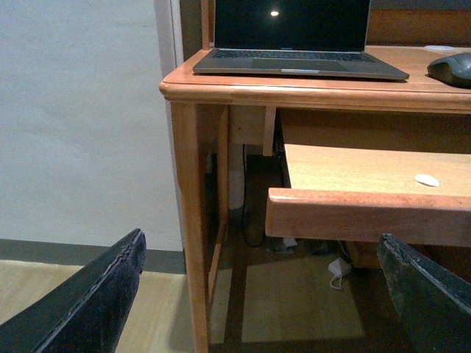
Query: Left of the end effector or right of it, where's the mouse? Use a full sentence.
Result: Relative to my fingers, the mouse is on my right.
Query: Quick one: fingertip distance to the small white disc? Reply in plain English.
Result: Distance from the fingertips to the small white disc: 12.3 inches.
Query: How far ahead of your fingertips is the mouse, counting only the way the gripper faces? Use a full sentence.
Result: The axial distance from the jaws to the mouse is 13.2 inches.
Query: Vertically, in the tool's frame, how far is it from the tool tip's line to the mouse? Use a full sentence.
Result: In the tool frame, the up-or-down offset from the tool line to the mouse is 0.2 inches up.
